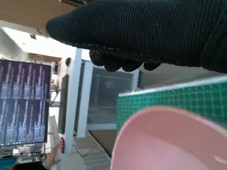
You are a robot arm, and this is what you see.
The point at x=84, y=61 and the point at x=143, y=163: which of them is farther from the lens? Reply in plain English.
The point at x=84, y=61.

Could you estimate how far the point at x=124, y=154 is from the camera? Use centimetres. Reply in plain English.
Roughly 18.5cm.

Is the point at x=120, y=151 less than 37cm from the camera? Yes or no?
Yes

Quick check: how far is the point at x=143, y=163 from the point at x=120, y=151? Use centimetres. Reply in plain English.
Around 3.4cm, point to point.

